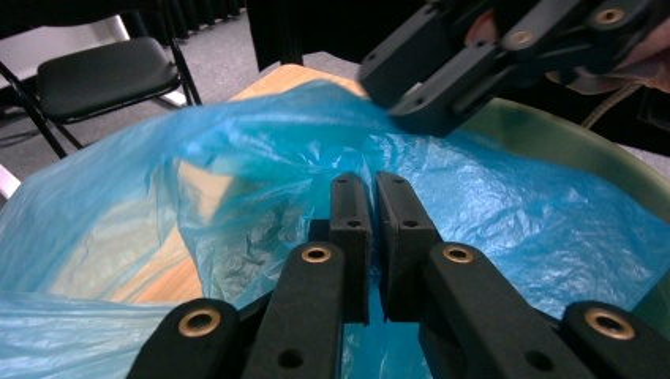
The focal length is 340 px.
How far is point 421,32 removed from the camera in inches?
5.94

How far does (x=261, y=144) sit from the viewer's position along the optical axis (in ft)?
0.51

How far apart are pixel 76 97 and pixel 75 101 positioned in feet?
0.07

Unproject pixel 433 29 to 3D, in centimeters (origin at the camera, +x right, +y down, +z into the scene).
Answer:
(4.4, -7.2, 15.3)

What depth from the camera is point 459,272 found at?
6.5 centimetres

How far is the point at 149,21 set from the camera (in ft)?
6.21

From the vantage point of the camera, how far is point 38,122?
925mm

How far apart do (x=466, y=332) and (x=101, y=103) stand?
1146 mm

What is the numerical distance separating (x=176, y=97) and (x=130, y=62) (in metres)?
0.58

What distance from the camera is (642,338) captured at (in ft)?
0.17

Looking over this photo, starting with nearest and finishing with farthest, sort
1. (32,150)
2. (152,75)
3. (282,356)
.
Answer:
(282,356) < (152,75) < (32,150)

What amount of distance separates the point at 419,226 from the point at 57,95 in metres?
1.21

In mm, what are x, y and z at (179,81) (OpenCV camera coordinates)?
(-476, -332, 1044)

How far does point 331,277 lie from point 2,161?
196.5cm

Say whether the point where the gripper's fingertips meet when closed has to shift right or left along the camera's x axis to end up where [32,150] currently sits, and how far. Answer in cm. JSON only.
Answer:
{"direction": "left", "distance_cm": 132.6}

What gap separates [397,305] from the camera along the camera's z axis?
7.8cm

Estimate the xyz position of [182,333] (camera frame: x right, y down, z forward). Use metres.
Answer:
(-0.024, 0.023, 0.054)

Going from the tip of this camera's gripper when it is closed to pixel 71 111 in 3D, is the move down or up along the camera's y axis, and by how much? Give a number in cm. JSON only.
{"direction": "up", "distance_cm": 22.0}

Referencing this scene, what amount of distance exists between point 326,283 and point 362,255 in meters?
0.02

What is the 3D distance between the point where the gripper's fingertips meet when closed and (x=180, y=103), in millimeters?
1701

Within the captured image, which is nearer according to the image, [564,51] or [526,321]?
[526,321]

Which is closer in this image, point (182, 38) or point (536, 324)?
point (536, 324)

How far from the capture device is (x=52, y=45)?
143.7 centimetres

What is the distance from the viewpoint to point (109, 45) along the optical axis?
1155mm

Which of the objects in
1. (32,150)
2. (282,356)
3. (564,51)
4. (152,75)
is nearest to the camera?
(282,356)

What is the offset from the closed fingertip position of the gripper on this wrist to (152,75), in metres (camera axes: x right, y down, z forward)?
(-0.551, -0.349, 0.898)

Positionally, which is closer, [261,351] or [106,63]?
[261,351]
